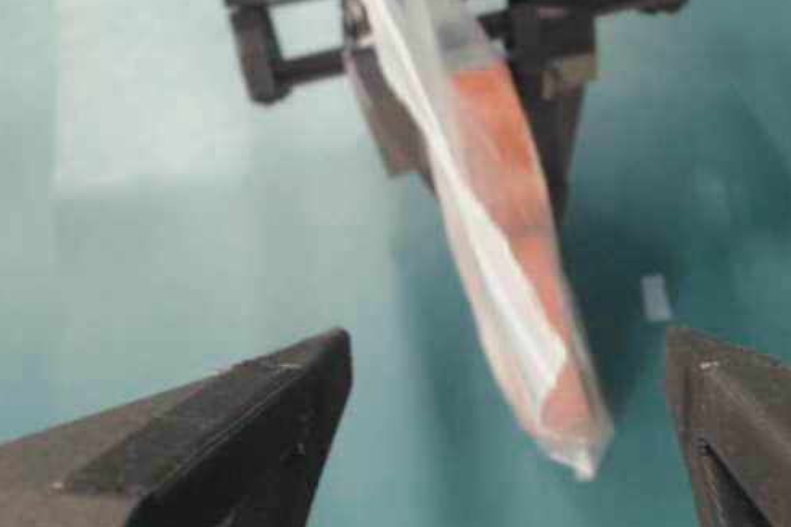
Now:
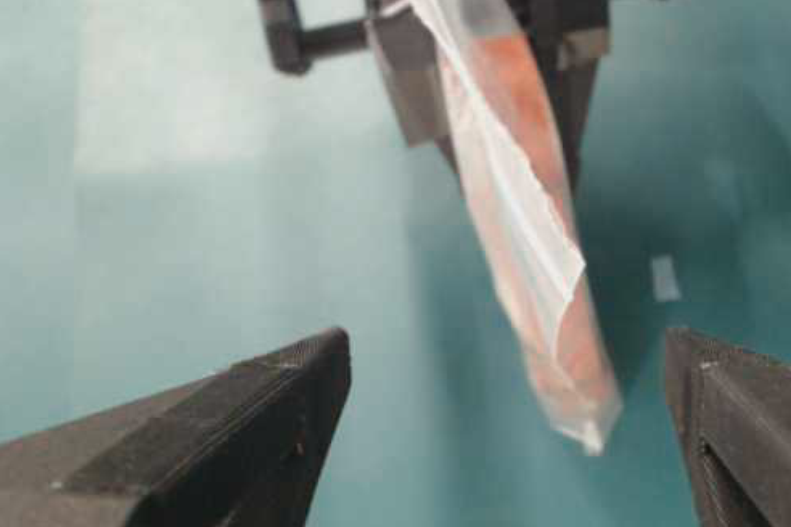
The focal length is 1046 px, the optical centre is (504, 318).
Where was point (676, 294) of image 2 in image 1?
[667, 315]
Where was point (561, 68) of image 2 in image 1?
[546, 96]
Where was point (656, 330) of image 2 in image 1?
[648, 347]
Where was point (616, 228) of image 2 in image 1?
[607, 243]
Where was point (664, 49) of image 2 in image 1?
[654, 57]
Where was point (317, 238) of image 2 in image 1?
[303, 255]
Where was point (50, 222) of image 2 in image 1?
[30, 239]
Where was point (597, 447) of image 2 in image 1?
[587, 470]
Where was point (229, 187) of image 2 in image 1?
[212, 202]
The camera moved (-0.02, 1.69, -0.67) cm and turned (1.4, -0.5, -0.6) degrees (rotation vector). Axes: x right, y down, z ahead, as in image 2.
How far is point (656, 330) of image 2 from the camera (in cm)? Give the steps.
Match in image 1: (648, 347)
Lens distortion: small
With the camera's turn undone = (648, 347) rotated by (-1.4, 0.5, 0.6) degrees = (657, 374)
Shift in y = 374 - 330 = 44 px
Pixels from centre = 374 - 318 = 56 px
Depth = (focal length * move down - pixels from centre * move ahead) / shift = (1046 * 1.69 - 56 * (-0.67)) / 44 = (1767.74 - (-37.52)) / 44 = 1805.26 / 44 = 41.0 cm
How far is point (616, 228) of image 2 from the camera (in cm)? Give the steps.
Match in image 1: (607, 243)
Lens distortion: small
With the camera's turn undone = (607, 243) rotated by (-1.4, 0.5, 0.6) degrees = (617, 270)
Shift in y = 270 - 228 = 42 px
Pixels from centre = 270 - 318 = -48 px
Depth = (focal length * move down - pixels from centre * move ahead) / shift = (1046 * 1.69 - (-48) * (-0.67)) / 42 = (1767.74 - 32.16) / 42 = 1735.58 / 42 = 41.3 cm
